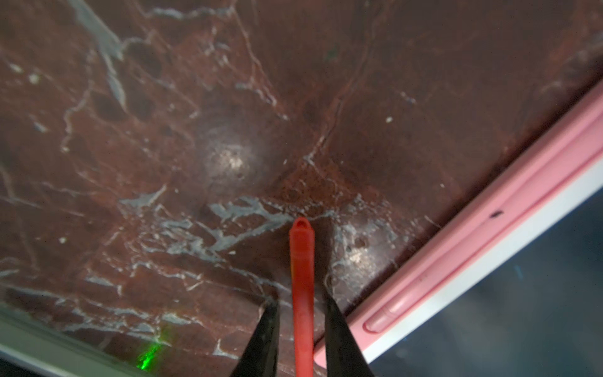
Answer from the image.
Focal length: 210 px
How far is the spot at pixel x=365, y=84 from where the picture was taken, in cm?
6.1 cm.
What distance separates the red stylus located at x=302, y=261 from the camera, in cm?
8.0 cm.
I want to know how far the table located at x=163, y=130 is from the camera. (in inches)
2.7 in.
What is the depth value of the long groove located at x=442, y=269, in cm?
8.1 cm.
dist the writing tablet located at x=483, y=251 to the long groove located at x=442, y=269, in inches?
0.6 in.
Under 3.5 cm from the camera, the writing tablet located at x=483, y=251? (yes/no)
No.
